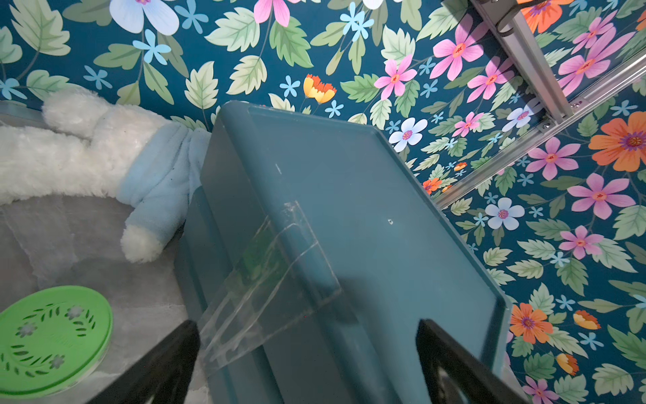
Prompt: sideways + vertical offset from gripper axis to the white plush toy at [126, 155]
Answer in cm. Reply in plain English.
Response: The sideways and vertical offset from the gripper's axis to the white plush toy at [126, 155] is 19.7 centimetres left and 2.4 centimetres up.

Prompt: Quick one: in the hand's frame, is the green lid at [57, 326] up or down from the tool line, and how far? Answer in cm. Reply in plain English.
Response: In the gripper's frame, the vertical correction needed to align with the green lid at [57, 326] is 6.5 centimetres down.

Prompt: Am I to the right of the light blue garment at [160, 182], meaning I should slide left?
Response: Yes.

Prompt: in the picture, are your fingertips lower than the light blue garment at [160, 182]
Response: Yes.

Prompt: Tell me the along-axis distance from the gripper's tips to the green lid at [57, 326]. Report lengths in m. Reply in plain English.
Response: The along-axis distance from the fingertips to the green lid at [57, 326] works out to 0.049 metres.

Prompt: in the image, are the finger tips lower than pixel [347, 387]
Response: No.

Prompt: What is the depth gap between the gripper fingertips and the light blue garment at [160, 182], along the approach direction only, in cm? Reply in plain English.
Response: In the gripper's forward direction, the gap from the tips to the light blue garment at [160, 182] measures 16.4 centimetres.

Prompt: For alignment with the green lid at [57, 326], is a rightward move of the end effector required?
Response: No.

